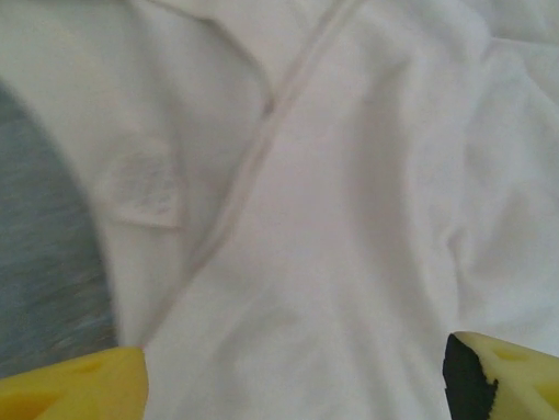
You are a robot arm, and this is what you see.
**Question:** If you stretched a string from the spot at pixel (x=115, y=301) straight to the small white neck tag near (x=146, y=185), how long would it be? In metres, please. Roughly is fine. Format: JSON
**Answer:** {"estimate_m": 0.04}

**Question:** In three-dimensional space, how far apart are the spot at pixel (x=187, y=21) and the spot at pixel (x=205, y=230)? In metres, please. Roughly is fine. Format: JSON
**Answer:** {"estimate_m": 0.08}

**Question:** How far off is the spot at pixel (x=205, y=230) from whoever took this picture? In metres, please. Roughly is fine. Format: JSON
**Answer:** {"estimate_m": 0.16}

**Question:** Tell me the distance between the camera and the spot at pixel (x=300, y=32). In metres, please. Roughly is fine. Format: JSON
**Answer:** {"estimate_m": 0.18}

